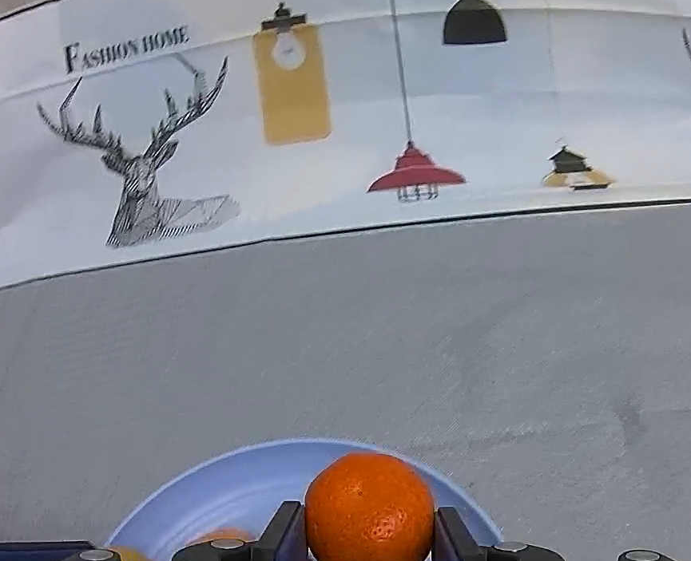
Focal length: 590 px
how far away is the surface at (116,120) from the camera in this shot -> 0.536 m
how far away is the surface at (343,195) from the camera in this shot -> 0.497 m
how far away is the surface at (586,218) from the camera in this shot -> 0.426 m
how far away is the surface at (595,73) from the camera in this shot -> 0.489 m
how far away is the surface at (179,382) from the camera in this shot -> 0.356 m
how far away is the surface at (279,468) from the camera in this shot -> 0.274 m
